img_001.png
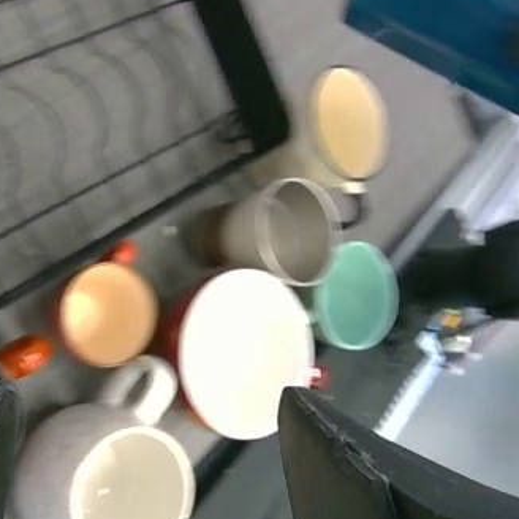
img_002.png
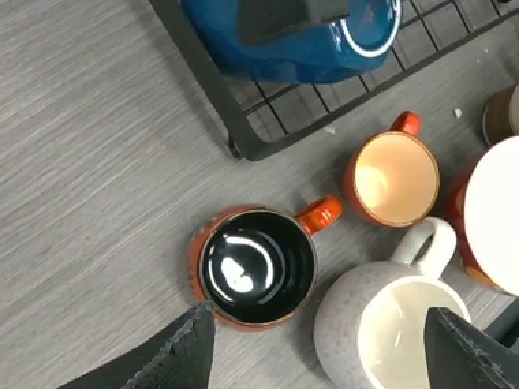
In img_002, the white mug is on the right.
